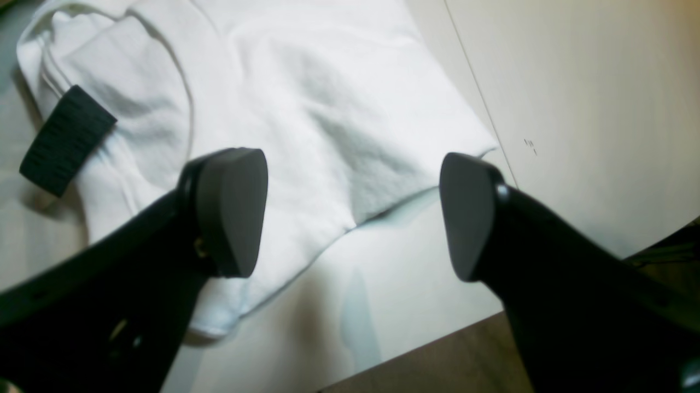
Input: Which has more distance from the camera: the shirt at 306,109 or the black neck tag at 65,138?
Output: The shirt
Input: depth of the spot at pixel 80,27
Output: Roughly 147 mm
Input: Tell me the distance between the camera and the spot at pixel 45,73.
Output: Roughly 140 mm
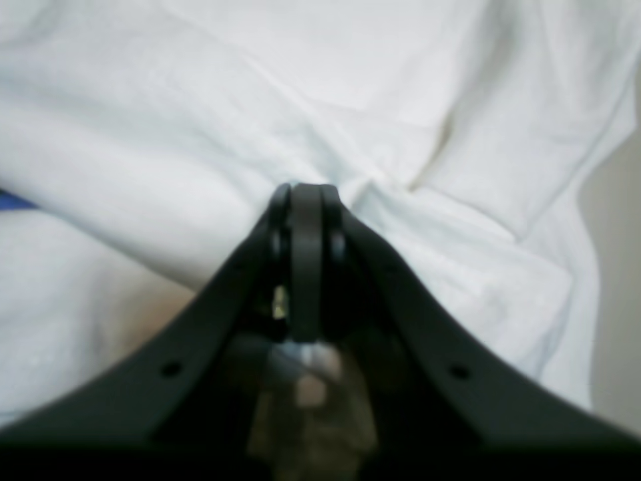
Input: Which has more distance from the camera: the spot at pixel 378,256 or the spot at pixel 129,369?
Output: The spot at pixel 378,256
Input: depth of the spot at pixel 414,347
Output: Roughly 62 mm
Input: Tell me the distance between the camera and the spot at pixel 56,413.
Output: Roughly 49 mm
